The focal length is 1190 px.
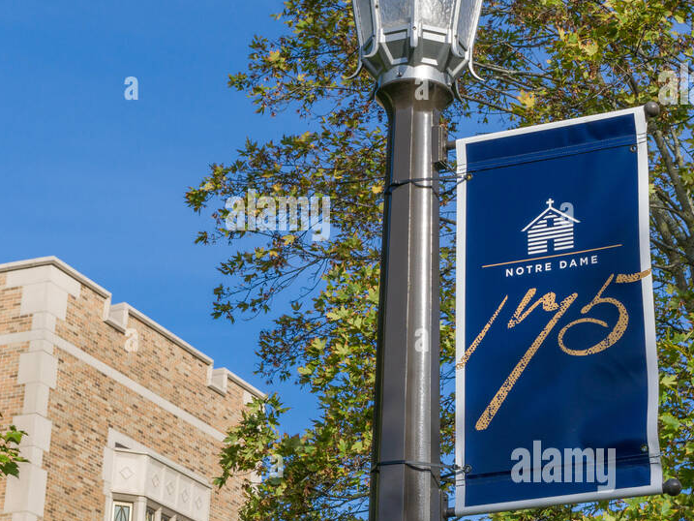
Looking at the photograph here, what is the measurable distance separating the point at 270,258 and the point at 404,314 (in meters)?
9.38

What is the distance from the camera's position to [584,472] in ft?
11.1

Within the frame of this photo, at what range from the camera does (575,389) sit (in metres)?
3.53

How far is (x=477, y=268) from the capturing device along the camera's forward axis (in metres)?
3.79

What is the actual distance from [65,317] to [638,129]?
16.9 metres

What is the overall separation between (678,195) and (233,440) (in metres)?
5.50

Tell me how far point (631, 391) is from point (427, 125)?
1.00m

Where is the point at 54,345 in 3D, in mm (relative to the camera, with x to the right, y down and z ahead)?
(-4788, 1388, 19333)

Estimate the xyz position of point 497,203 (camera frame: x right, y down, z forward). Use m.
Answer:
(0.48, -0.18, 3.86)

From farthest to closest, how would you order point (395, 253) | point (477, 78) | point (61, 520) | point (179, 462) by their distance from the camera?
point (179, 462) > point (61, 520) > point (477, 78) > point (395, 253)

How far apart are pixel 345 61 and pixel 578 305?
10.0 meters

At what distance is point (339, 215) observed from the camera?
41.3 feet

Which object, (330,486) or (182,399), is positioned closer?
(330,486)

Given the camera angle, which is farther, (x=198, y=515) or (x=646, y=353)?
(x=198, y=515)

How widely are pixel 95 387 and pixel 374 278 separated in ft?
32.1

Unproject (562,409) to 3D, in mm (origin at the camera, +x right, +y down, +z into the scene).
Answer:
(625, 431, 3507)

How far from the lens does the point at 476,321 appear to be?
12.2 feet

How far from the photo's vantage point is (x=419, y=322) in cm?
337

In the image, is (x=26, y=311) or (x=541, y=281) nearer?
(x=541, y=281)

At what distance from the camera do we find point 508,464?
3.45 m

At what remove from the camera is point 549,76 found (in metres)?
11.7

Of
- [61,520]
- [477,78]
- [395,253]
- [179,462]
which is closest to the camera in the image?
[395,253]

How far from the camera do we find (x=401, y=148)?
3.67 metres
